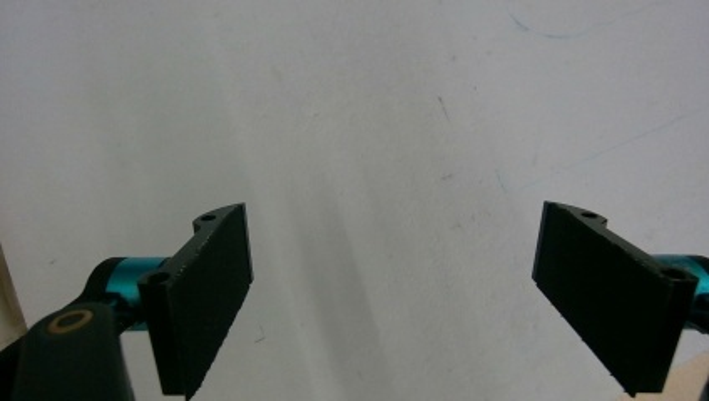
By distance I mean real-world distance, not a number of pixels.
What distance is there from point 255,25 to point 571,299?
0.201 m

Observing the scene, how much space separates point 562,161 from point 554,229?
0.415ft

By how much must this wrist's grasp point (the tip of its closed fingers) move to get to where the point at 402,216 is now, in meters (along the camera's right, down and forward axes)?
(0.017, 0.002, 0.084)

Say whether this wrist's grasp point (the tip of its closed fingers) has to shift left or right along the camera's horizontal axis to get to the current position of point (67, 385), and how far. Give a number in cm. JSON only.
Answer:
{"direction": "left", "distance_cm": 4.5}

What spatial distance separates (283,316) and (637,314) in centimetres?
15.0

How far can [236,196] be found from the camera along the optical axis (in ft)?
0.625

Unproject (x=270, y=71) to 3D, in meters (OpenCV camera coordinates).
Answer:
(-0.047, -0.072, 0.202)

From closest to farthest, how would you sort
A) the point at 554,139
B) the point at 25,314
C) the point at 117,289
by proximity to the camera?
the point at 117,289, the point at 25,314, the point at 554,139

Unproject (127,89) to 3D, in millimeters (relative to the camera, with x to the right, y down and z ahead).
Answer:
(-121, -59, 193)

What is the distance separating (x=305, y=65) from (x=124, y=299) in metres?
0.164

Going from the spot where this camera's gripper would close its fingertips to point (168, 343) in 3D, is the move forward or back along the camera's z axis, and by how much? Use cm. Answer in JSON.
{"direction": "back", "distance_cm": 4.6}

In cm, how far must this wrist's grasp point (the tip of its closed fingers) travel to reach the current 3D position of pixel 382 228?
8.3

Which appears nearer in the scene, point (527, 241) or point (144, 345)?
point (144, 345)

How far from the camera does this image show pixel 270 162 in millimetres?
194

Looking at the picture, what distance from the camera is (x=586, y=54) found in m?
0.220

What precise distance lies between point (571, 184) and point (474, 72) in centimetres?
8.5

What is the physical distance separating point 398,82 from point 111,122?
0.514 ft

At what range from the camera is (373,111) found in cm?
20.3

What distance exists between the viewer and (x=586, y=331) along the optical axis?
8.8 cm

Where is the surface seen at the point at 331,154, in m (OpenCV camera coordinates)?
(-0.012, -0.025, 0.198)

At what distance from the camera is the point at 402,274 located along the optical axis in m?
0.192

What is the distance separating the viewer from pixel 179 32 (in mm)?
200

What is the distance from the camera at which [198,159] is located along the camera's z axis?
191 mm

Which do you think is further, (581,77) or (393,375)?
(581,77)

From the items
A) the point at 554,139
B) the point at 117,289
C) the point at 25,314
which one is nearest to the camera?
the point at 117,289

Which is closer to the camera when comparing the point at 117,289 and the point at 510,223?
the point at 117,289

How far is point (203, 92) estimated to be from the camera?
0.645 ft
